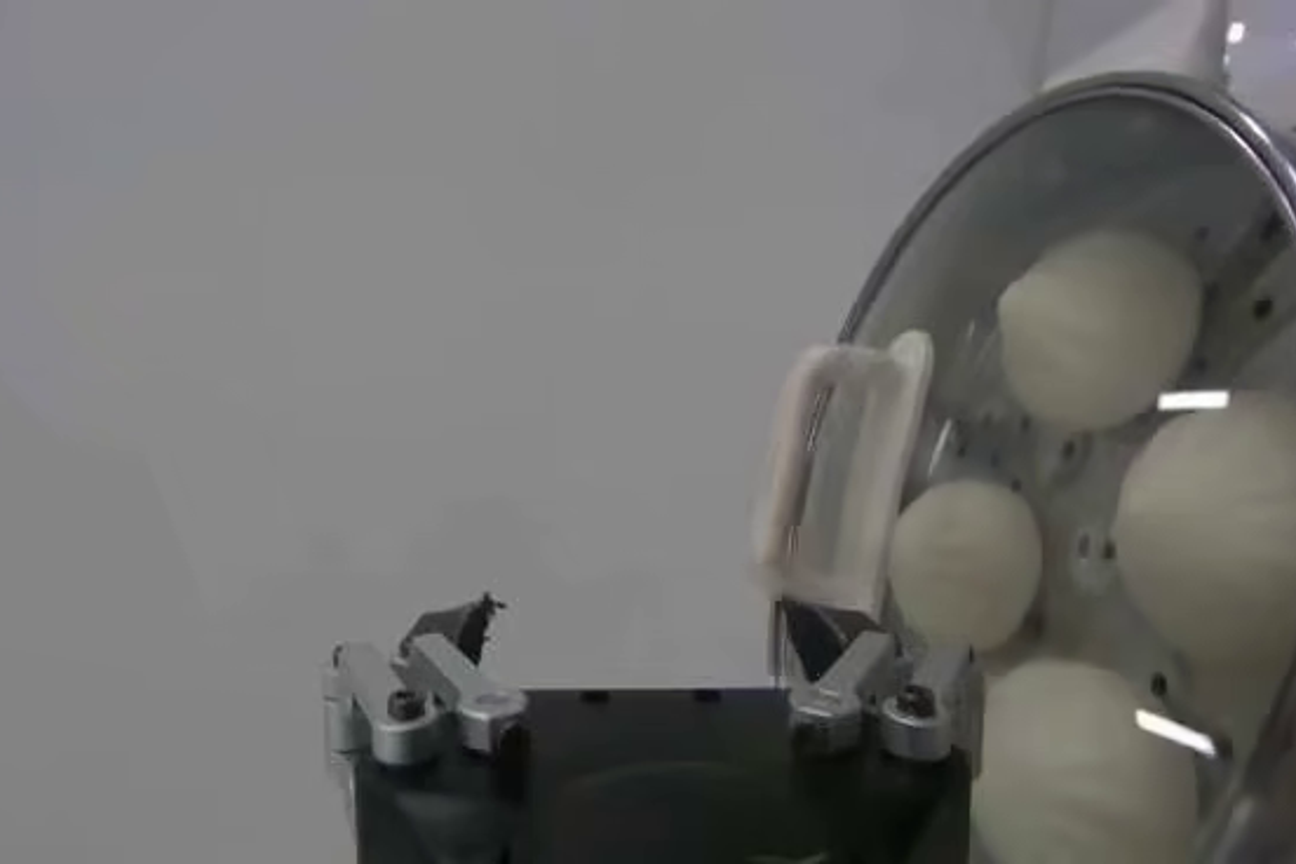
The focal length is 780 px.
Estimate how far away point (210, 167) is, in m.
0.538
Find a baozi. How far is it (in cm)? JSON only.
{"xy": [1099, 327], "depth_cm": 31.5}
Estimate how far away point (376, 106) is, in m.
0.561
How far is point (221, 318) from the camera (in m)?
0.533
